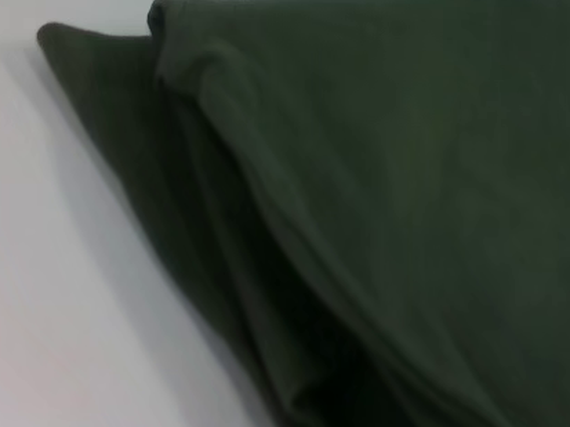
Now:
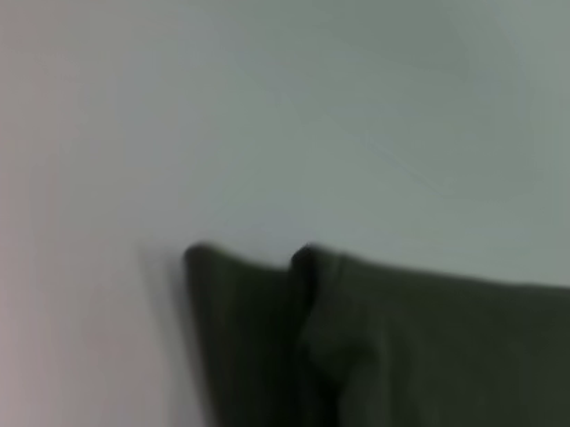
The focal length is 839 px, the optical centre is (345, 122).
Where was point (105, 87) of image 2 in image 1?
out of view
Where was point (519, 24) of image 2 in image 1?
out of view
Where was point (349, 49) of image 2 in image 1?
out of view
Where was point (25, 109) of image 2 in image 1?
out of view
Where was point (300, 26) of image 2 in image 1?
out of view
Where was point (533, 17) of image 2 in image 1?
out of view
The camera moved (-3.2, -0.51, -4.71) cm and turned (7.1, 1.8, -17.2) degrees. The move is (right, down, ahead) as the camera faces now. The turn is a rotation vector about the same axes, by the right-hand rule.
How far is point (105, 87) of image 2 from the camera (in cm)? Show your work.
In image 1: out of view, so can't triangulate
Estimated depth ≈ 31.5 cm
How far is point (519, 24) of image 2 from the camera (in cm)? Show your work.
In image 1: out of view, so can't triangulate
Estimated depth ≈ 62.2 cm
